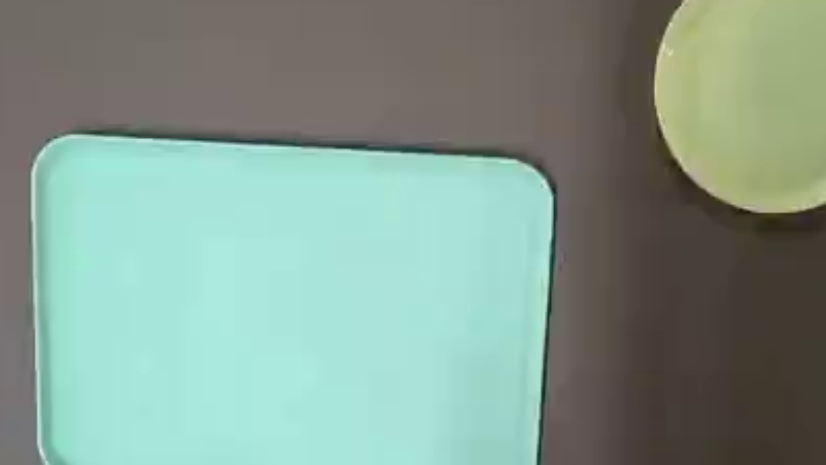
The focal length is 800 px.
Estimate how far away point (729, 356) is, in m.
0.620
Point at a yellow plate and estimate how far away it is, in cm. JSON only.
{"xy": [779, 81], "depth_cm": 59.0}
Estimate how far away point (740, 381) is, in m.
0.623
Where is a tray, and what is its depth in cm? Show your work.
Location: (294, 319)
Endpoints: (33, 309), (546, 335)
Span in the image = √((546 - 33)² + (335 - 309)²) = 514 px
Physical span ≈ 38.9 cm
Distance = focal length · physical span / span in the image = 800 · 38.9 / 514 = 60.5 cm
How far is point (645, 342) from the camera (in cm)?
61.7
